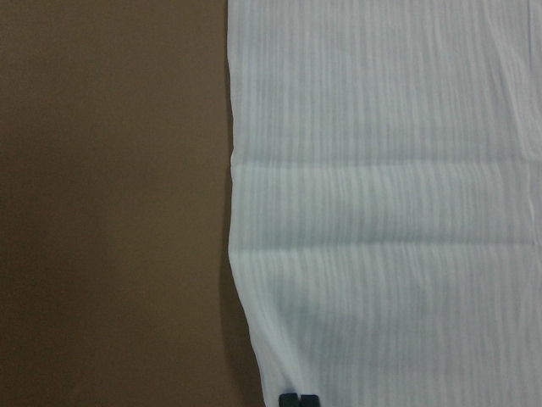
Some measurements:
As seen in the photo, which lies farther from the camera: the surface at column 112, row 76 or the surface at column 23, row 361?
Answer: surface at column 112, row 76
